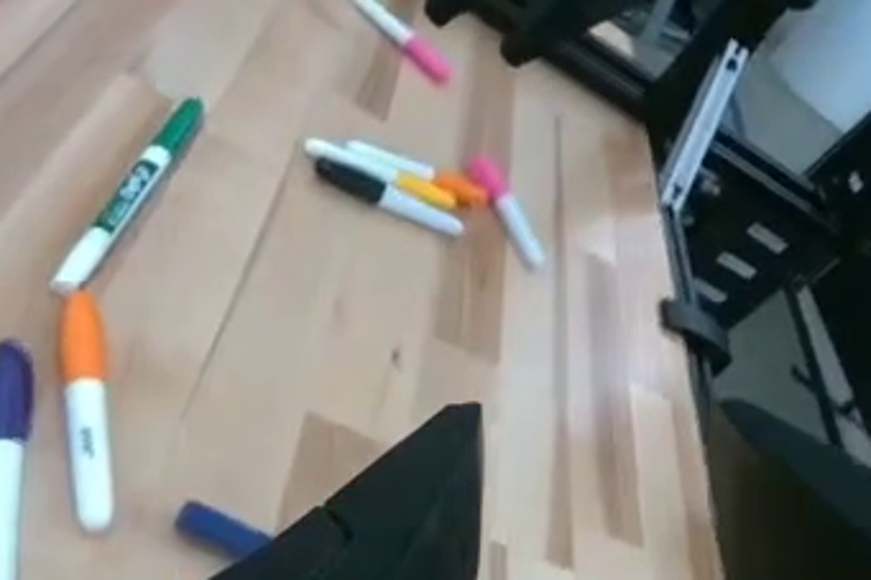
Rotating the image by a full turn, which half holds the green-capped marker at pixel (180, 129), right or left?
(A) right
(B) left
(B)
Of two statements, 'the green-capped marker at pixel (180, 129) is left of the centre' and 'the green-capped marker at pixel (180, 129) is right of the centre', which is true, the second or the first?
(A) the second
(B) the first
(B)
If the centre marker had to be moved to sit on the orange marker at pixel (83, 364), should the marker go left or right?
(A) left
(B) right
(A)
Scanning the camera image from right to left, does the orange marker at pixel (83, 364) show up later than the gripper?
(A) no
(B) yes
(B)
